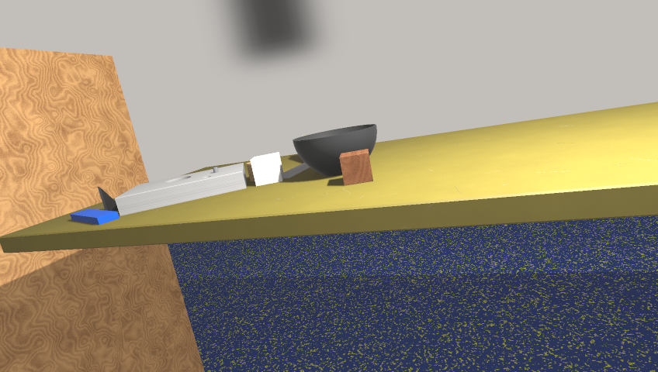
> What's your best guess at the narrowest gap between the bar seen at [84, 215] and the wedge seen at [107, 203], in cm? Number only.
1.4
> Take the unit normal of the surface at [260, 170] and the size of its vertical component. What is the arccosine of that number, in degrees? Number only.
90
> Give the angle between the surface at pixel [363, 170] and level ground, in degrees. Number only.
90
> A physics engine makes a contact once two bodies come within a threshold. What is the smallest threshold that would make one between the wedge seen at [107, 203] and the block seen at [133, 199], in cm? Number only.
1.4
